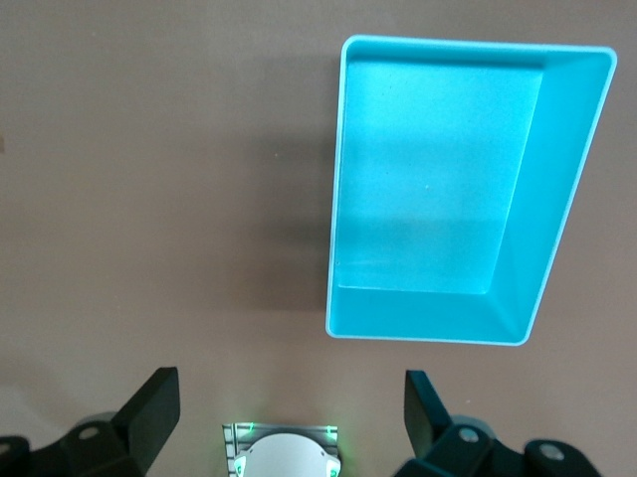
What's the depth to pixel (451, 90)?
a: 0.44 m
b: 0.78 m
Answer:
a
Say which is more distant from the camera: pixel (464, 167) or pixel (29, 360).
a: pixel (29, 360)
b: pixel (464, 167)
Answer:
a
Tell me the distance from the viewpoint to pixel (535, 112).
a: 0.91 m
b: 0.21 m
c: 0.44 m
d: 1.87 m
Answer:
c
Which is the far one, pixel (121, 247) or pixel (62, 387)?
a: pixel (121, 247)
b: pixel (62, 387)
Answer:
b
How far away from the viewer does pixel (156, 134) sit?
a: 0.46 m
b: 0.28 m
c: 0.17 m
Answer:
a
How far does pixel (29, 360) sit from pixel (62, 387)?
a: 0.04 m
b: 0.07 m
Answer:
b
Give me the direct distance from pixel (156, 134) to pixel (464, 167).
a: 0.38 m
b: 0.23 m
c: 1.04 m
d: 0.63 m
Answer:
a
